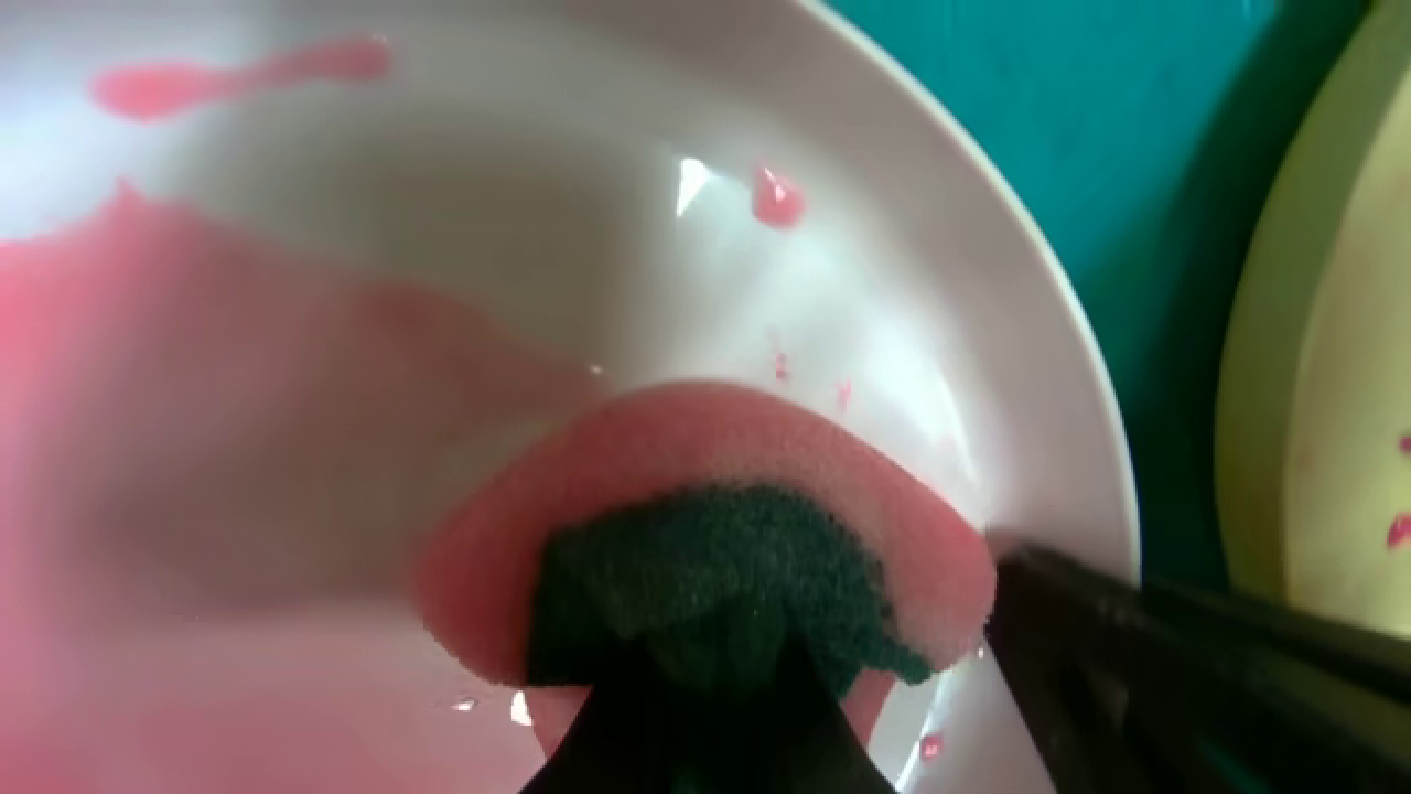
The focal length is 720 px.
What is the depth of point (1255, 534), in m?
0.12
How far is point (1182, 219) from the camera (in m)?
0.11
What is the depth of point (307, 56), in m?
0.07
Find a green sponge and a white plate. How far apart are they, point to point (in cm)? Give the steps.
Green sponge: at (708, 572), depth: about 7.8 cm
White plate: at (525, 173), depth: about 8.3 cm
Gap in the image plane: about 5.0 cm
Depth gap = 8.3 - 7.8 = 0.5 cm
Distance = sqrt(gap in the image plane^2 + depth gap^2) = sqrt(5.0^2 + 0.5^2) = 5.0 cm
